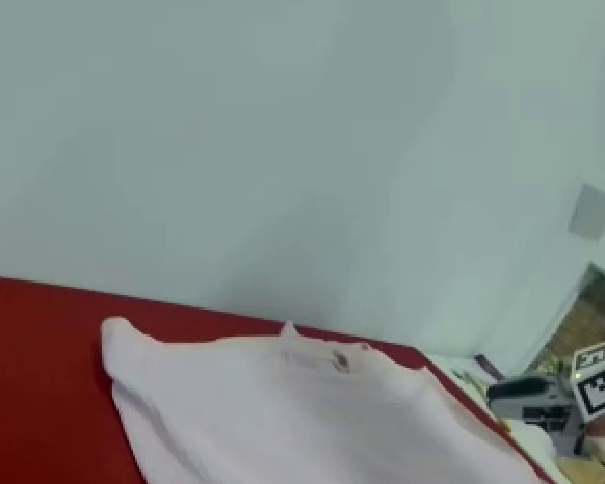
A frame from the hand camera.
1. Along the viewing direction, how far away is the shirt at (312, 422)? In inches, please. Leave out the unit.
9.4
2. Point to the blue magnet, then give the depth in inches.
Not visible.
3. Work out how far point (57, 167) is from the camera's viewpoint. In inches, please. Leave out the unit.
9.3
